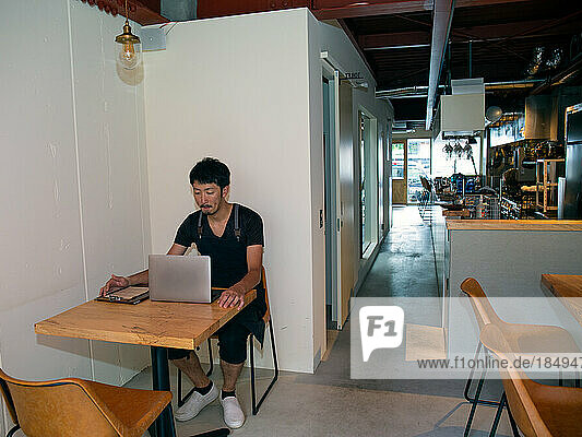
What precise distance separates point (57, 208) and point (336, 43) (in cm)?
277

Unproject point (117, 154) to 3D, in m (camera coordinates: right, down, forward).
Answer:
(-1.17, -0.43, 3.30)

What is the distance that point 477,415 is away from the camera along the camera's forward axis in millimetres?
2838

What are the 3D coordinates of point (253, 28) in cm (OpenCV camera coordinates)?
(-25, -129, 334)

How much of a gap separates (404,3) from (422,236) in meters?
7.17

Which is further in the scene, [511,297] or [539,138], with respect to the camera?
[539,138]

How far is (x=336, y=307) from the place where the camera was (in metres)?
4.39

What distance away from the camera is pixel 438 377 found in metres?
3.36

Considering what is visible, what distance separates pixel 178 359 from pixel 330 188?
223 cm

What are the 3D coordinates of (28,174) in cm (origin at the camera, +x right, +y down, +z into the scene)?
(-138, -23, 257)

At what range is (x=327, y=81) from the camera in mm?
4404

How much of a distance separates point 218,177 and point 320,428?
151 cm

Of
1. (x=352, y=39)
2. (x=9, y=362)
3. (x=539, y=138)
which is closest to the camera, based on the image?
(x=9, y=362)

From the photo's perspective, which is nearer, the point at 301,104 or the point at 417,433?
the point at 417,433

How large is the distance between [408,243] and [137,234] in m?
6.58

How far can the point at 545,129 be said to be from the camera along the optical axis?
866cm

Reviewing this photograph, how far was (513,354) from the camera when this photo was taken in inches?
68.7

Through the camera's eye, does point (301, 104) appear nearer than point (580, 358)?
No

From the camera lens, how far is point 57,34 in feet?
9.08

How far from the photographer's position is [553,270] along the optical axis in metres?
3.25

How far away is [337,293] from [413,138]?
1351 cm

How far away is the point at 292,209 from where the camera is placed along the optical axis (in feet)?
11.1

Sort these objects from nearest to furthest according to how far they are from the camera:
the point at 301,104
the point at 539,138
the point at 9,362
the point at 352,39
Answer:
the point at 9,362
the point at 301,104
the point at 352,39
the point at 539,138
